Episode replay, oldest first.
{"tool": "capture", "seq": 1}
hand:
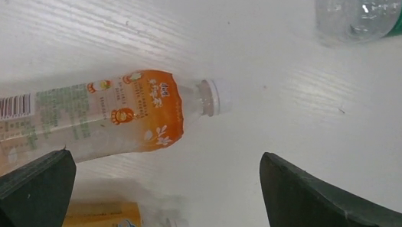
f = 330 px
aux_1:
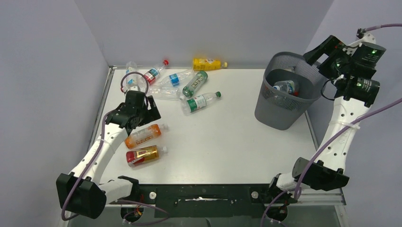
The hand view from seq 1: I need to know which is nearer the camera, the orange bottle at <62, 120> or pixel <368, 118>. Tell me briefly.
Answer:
The orange bottle at <62, 120> is closest.
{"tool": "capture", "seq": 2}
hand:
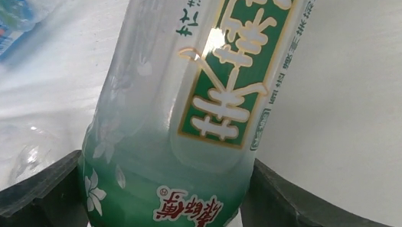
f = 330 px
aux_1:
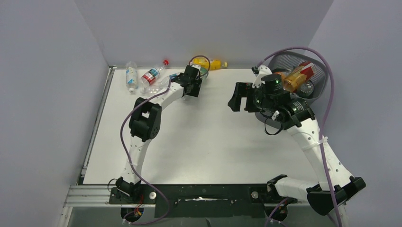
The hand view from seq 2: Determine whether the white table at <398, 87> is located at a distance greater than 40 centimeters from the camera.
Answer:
no
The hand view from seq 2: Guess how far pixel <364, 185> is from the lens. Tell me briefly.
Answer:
Maybe 18.1 centimeters.
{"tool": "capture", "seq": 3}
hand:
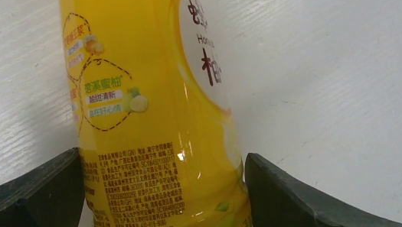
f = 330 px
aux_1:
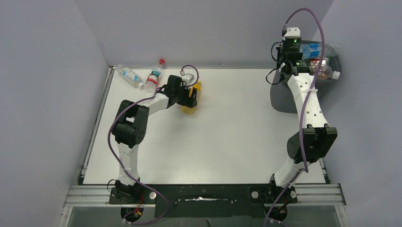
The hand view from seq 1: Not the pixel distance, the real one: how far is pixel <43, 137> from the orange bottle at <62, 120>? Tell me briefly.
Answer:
It's about 1.7 centimeters.
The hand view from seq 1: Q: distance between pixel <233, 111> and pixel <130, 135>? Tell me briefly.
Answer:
roughly 11.8 centimeters
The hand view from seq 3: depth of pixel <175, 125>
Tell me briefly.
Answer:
The camera is 10.8 centimeters from pixel <175, 125>.
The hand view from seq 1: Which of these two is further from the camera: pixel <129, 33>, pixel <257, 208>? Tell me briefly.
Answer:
Pixel <257, 208>, by depth.
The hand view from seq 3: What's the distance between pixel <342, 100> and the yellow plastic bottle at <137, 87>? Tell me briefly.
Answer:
About 14.1 centimeters.
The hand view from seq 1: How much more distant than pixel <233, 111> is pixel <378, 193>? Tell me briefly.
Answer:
I'd say 6.2 centimeters.
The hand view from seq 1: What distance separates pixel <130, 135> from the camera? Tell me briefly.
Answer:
Close to 23.5 centimeters.
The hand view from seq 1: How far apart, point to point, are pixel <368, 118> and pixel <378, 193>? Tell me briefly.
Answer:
approx 9.0 centimeters
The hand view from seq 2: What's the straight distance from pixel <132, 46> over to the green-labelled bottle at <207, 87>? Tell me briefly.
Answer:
Just about 2.5 centimeters.
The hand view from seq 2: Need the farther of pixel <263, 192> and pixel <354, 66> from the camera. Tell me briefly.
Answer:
My answer is pixel <354, 66>.
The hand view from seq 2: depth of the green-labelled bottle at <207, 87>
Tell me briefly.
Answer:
I'd estimate 9.4 centimeters.
